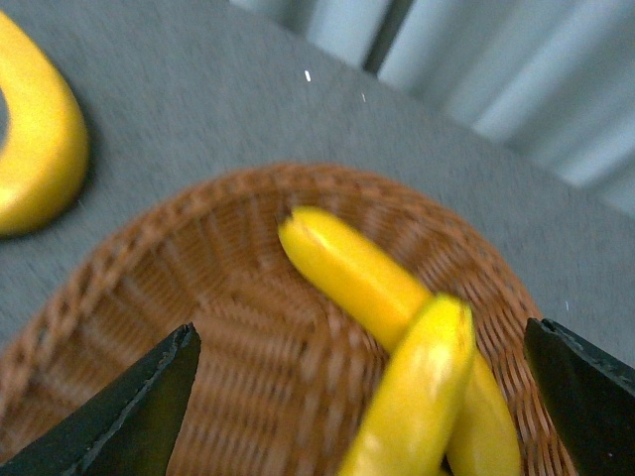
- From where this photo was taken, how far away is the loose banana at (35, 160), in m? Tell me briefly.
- The loose banana at (35, 160) sits 0.217 meters from the camera.
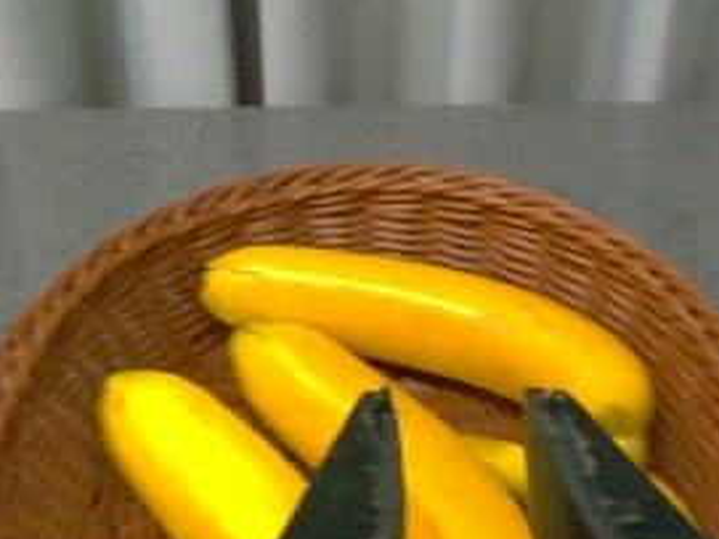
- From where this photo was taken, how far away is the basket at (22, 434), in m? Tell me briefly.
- The basket at (22, 434) sits 0.345 meters from the camera.
